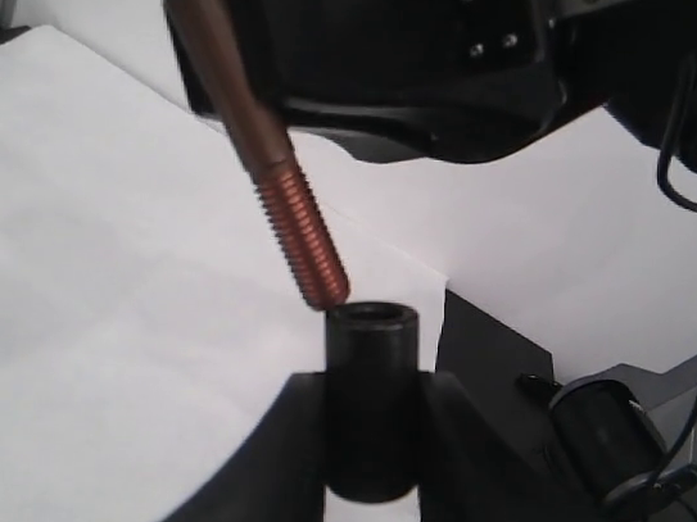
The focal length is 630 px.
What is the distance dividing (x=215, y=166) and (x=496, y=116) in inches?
25.74

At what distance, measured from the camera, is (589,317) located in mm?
816

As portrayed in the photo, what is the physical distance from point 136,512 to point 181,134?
1.599 ft

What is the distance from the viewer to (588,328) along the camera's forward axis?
82.4 centimetres

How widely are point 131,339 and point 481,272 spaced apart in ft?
1.541

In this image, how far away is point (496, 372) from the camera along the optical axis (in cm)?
74.7

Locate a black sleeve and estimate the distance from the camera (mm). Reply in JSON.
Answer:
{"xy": [371, 399], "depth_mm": 106}

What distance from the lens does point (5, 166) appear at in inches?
23.05

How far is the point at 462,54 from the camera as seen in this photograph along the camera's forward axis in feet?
0.462

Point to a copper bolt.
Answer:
[288,200]

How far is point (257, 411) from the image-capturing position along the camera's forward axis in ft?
1.706

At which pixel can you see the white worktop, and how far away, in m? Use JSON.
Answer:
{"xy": [94, 291], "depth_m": 0.529}

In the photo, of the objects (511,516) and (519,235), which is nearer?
(511,516)

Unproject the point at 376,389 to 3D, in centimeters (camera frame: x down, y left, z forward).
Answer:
(2.1, -0.5, 10.6)

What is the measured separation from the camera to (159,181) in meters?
0.684

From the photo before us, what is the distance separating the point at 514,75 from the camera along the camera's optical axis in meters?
0.142

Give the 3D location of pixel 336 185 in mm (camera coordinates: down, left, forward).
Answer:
(-98, 15, 818)

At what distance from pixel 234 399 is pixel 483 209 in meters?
0.411

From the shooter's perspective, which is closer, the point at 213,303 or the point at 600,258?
the point at 213,303

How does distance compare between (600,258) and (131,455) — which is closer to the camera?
(131,455)
